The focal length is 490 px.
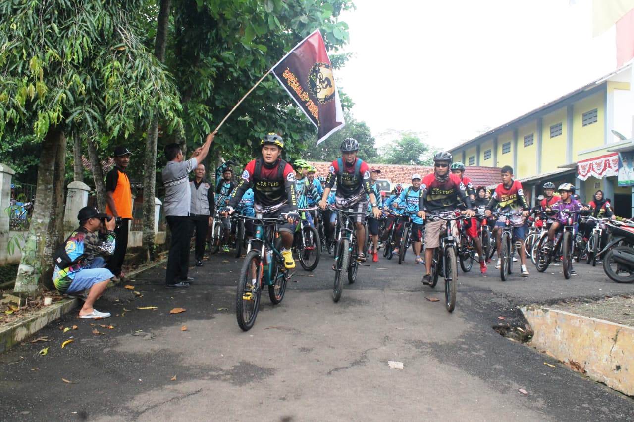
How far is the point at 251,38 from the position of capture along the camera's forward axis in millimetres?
7258

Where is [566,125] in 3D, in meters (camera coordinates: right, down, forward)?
(11.61, -3.97, 22.72)

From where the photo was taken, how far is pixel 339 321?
17.4 ft

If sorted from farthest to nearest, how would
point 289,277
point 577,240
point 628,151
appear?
point 628,151
point 577,240
point 289,277

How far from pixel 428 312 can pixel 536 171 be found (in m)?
22.4

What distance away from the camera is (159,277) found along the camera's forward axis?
7.43 meters

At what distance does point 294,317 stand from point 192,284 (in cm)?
222

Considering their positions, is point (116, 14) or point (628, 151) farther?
point (628, 151)

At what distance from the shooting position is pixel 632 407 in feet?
11.8

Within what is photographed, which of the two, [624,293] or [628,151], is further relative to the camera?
[628,151]

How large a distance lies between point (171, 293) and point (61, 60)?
3.13 meters

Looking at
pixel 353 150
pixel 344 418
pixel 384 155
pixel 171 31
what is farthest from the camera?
pixel 384 155

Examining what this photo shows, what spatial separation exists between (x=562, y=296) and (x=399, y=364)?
147 inches

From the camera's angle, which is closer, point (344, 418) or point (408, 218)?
point (344, 418)

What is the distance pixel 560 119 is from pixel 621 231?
16118 mm

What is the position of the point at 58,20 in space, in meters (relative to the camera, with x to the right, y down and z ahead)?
(-2.39, -1.76, 4.52)

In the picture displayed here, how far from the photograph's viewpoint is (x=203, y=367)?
3912 millimetres

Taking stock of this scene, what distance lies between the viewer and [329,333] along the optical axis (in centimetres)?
491

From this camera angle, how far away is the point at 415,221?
10422 mm

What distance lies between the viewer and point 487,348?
15.5 ft

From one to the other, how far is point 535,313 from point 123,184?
5.45 m

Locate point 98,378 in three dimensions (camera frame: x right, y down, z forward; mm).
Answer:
(-1635, 1254, 3656)

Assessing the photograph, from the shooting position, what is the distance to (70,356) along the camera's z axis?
13.4 ft
